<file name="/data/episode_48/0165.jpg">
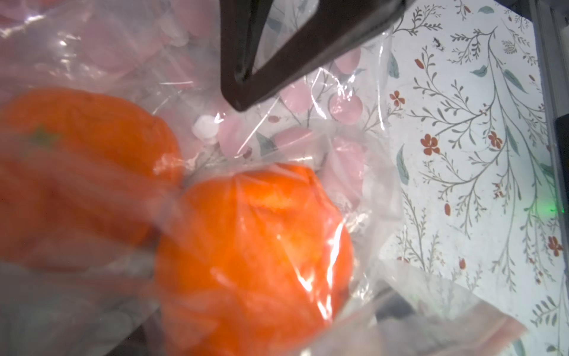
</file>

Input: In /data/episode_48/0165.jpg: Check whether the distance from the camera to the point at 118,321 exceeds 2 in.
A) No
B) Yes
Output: B
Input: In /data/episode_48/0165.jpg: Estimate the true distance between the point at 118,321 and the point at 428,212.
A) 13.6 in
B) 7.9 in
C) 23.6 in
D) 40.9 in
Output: B
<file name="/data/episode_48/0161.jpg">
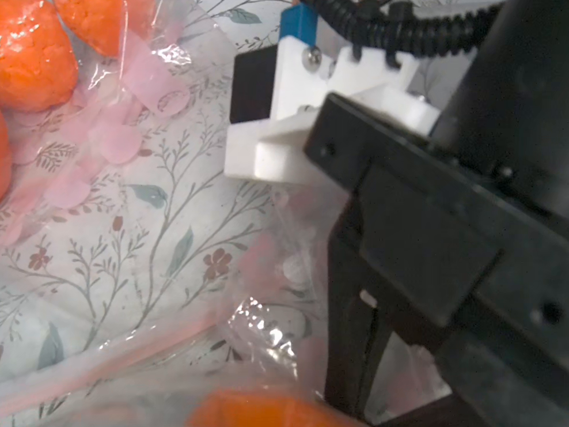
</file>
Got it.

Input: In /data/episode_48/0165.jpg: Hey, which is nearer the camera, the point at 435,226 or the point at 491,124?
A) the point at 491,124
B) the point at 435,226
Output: B
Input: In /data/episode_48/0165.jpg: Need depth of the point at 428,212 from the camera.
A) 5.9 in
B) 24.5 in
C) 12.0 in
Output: A
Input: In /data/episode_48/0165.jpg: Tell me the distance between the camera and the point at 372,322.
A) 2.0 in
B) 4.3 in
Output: B
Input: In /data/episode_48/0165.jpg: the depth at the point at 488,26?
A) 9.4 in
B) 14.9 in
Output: A
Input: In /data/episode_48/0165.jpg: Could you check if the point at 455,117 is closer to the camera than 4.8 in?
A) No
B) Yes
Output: A
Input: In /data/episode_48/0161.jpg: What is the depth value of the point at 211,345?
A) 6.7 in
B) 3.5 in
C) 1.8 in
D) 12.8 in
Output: A
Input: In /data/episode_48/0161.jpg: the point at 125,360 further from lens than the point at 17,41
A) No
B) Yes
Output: A
